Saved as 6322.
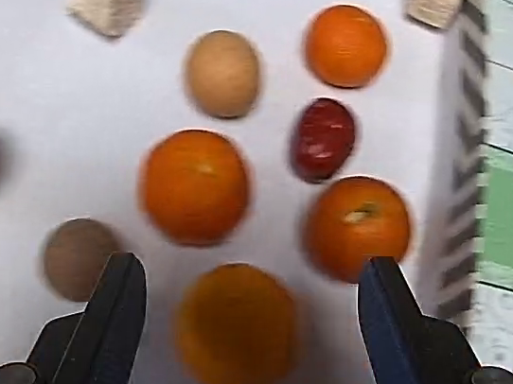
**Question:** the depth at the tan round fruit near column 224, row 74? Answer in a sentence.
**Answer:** It's about 18.4 cm away.

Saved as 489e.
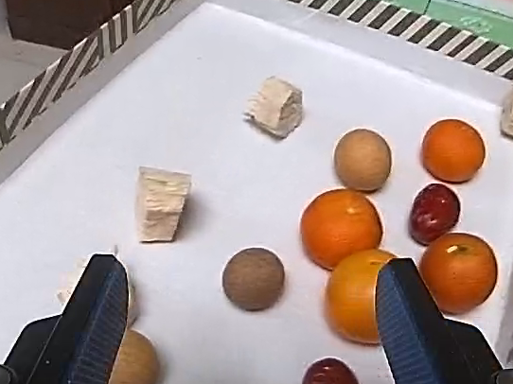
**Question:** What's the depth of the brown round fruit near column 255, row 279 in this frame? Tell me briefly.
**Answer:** Approximately 20.3 cm.

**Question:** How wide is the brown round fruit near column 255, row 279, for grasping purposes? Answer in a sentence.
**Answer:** It's about 2.3 cm across.

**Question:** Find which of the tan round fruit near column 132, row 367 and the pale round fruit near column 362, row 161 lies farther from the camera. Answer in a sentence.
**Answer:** The pale round fruit is the farther one.

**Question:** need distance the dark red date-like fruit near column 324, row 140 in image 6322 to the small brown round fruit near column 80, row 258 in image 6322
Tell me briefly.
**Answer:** Approximately 8.3 cm.

